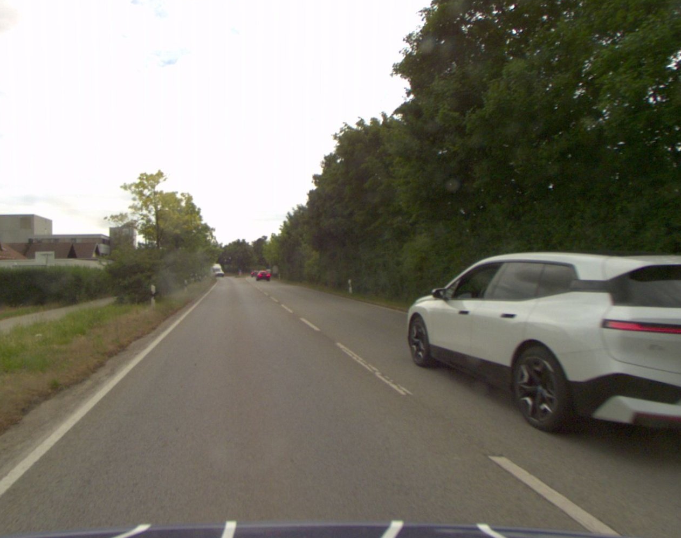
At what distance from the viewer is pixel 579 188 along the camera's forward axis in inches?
451

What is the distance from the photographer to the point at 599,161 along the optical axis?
1051cm

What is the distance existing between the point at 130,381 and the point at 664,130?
886 cm

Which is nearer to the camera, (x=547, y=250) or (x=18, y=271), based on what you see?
(x=547, y=250)

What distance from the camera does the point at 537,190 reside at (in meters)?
12.9

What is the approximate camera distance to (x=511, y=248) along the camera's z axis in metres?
14.5

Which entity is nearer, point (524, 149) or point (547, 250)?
point (524, 149)

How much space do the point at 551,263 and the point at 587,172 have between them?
2675 millimetres

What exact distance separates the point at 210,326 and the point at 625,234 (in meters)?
9.84

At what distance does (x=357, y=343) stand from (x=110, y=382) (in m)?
5.67

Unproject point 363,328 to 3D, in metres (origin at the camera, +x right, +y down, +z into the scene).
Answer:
(0.46, 1.64, 13.93)

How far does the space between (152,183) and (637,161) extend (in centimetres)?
2261

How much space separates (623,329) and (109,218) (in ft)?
82.3

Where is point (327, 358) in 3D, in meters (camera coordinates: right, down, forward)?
(-0.33, 1.62, 8.96)

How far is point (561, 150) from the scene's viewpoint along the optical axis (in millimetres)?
10244

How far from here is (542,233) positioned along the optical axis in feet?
42.6

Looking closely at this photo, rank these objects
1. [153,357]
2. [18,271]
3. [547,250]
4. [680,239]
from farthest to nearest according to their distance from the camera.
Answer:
[18,271] → [547,250] → [680,239] → [153,357]

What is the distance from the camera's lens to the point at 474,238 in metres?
15.6

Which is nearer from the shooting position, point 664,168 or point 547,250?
point 664,168

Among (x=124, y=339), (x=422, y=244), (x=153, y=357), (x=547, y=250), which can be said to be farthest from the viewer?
(x=422, y=244)

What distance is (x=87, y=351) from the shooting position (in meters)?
8.50

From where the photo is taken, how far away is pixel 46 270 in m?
22.5

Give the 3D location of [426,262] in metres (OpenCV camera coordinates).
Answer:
(3.02, -0.24, 20.26)
